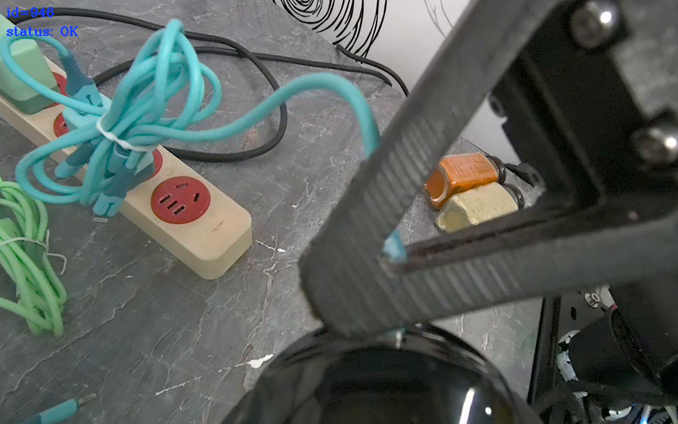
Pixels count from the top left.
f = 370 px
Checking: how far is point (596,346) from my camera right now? Somewhere near 11.3 inches.
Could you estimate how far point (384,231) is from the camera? It's 2.6 inches away.
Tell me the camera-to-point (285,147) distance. I'd estimate 15.6 inches.
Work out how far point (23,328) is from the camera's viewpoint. That's 9.3 inches.
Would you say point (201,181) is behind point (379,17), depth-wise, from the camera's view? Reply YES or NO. NO.
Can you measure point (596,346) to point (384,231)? About 12.4 inches apart.
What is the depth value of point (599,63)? About 2.2 inches.
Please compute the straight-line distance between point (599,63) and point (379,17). Straight line: 23.1 inches.
